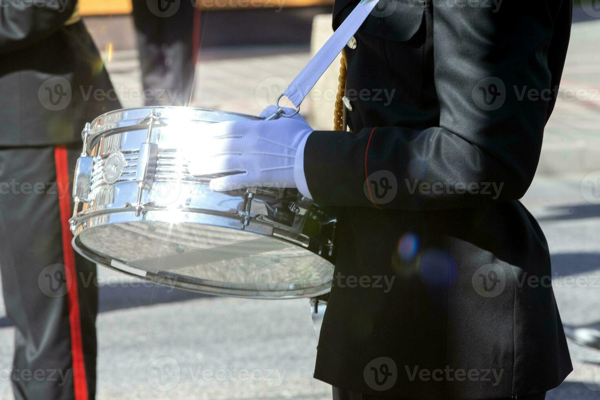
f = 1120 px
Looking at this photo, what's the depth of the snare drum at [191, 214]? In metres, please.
As far as I can tell, the snare drum at [191, 214] is 1.37 m from the camera.
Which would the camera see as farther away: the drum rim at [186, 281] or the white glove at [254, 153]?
Of the drum rim at [186, 281] and the white glove at [254, 153], the more remote from the camera is the drum rim.
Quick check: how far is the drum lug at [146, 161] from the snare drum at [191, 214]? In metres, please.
The snare drum at [191, 214] lies at a distance from the drum lug at [146, 161] of about 0.09 m.
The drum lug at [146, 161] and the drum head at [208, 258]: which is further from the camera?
Between the drum head at [208, 258] and the drum lug at [146, 161], the one that lies farther from the camera is the drum head.
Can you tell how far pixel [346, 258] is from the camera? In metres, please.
As far as I can tell, pixel [346, 258] is 1.36 m from the camera.
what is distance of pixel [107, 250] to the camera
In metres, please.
Looking through the camera, pixel [107, 250] is about 1.64 m away.
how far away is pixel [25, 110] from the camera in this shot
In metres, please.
Pixel [25, 110] is at a depth of 2.06 m.
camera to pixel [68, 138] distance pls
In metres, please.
Pixel [68, 138] sits 2.07 m from the camera.
